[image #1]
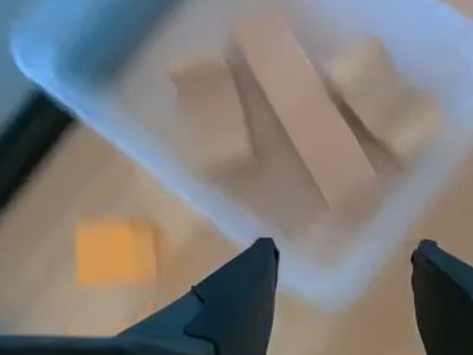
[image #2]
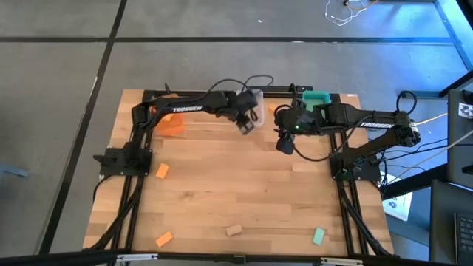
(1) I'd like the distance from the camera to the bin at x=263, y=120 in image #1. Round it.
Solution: 23 cm
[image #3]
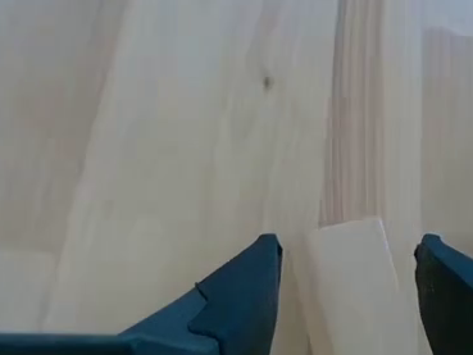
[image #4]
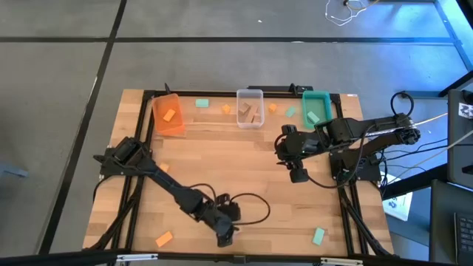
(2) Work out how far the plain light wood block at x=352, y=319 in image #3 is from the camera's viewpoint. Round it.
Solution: 13 cm
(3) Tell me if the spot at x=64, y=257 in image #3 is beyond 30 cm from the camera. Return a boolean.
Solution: False
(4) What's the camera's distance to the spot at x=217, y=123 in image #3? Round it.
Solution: 18 cm
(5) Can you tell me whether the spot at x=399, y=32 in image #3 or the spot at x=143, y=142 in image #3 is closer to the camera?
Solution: The spot at x=143, y=142 in image #3
